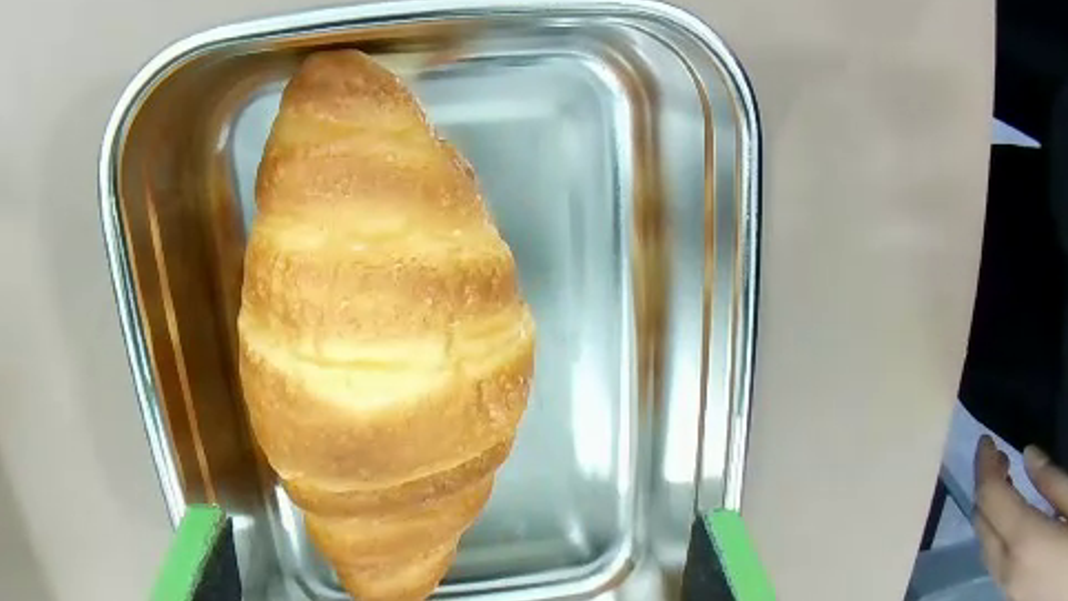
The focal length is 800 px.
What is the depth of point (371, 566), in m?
0.194
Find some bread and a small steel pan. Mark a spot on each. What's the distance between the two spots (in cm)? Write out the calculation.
Bread: pixel (386, 355), depth ≈ 16.0 cm
Small steel pan: pixel (734, 198), depth ≈ 15.5 cm
Offset across the image ≈ 7.7 cm
Depth offset = 16.0 - 15.5 = 0.5 cm
Total distance = √(offset across the image² + depth offset²) = √(7.7² + 0.5²) = 7.7 cm
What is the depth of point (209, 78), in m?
0.154
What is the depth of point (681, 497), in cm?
19.9
